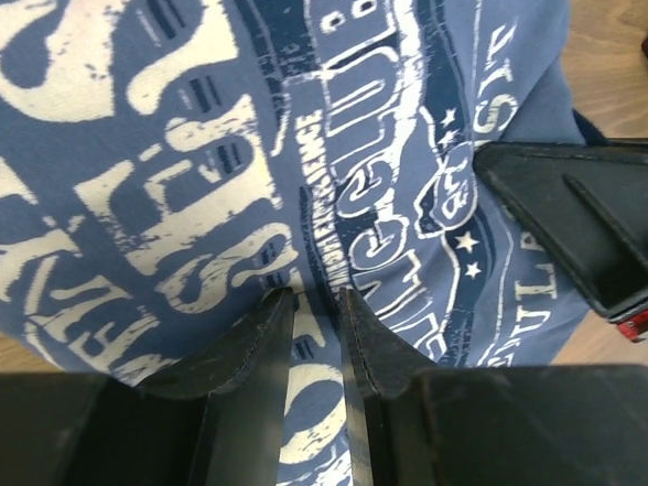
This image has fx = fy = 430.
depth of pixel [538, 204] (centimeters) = 17
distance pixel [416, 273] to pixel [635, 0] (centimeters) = 19
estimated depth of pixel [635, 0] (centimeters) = 22
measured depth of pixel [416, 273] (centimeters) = 17
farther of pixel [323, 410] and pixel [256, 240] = pixel [323, 410]
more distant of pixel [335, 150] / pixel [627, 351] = pixel [627, 351]
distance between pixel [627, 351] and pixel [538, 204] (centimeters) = 36
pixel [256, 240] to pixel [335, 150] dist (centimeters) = 4
